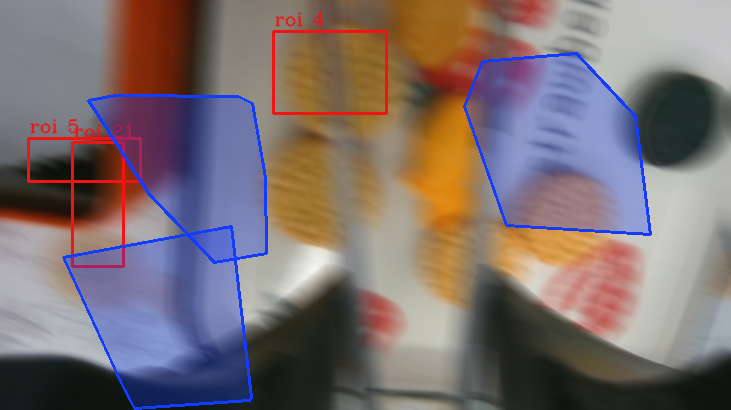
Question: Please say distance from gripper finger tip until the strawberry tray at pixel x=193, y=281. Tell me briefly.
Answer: 4.4 inches in a straight line.

